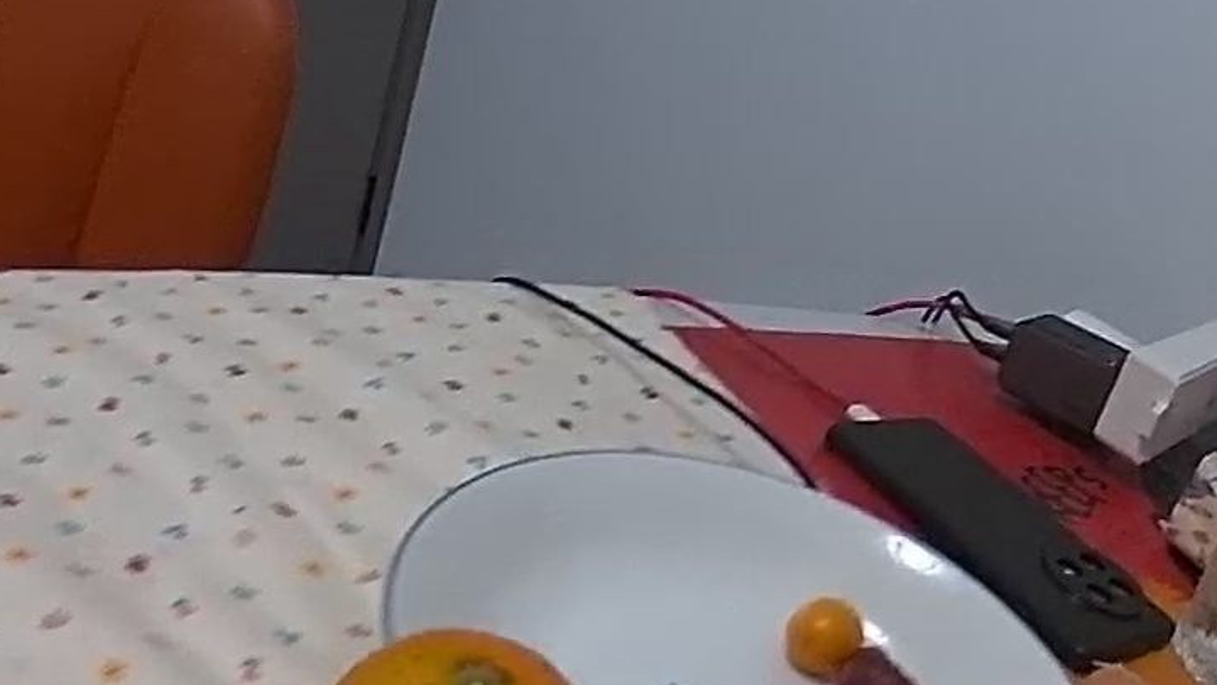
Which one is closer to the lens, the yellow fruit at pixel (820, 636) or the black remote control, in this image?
the yellow fruit
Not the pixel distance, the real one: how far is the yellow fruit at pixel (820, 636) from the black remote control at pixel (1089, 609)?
roughly 16.0 cm
